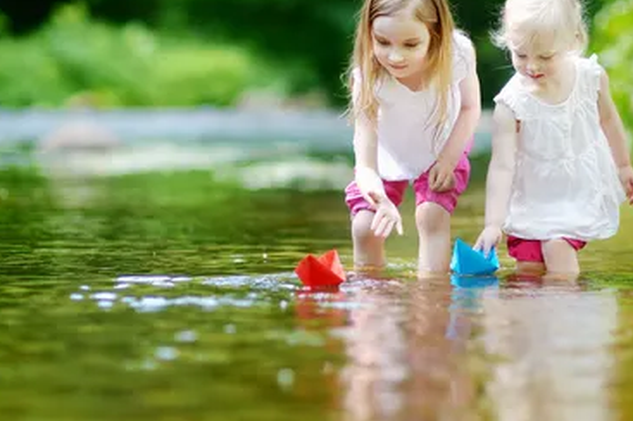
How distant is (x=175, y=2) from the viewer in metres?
35.4

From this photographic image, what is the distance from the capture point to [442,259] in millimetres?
5715

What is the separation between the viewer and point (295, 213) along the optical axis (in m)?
8.25

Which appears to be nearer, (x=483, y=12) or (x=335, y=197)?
(x=335, y=197)

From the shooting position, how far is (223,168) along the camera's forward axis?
497 inches

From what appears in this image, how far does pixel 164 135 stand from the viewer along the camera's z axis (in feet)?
64.0

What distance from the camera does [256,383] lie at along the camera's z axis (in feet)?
11.2

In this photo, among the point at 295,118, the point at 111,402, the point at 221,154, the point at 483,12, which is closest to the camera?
the point at 111,402

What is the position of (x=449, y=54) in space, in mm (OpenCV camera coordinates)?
(434, -510, 5680)

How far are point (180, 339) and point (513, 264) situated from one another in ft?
7.12

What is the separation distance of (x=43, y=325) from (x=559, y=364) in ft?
4.29

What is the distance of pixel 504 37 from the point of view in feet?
18.8

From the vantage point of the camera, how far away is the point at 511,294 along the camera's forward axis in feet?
15.9

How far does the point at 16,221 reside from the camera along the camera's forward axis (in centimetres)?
758

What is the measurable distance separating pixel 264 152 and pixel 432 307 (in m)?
10.9

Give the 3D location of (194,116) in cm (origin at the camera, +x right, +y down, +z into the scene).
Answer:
(-179, -138, 2540)

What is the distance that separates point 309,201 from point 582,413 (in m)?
6.07

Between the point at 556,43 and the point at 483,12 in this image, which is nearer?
the point at 556,43

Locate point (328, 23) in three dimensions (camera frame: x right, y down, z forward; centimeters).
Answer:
(23, -356, 3295)

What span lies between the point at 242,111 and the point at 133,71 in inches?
89.4

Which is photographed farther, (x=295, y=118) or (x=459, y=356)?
(x=295, y=118)

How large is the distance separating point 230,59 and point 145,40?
1.80m

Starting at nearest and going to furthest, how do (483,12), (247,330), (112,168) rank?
(247,330)
(112,168)
(483,12)
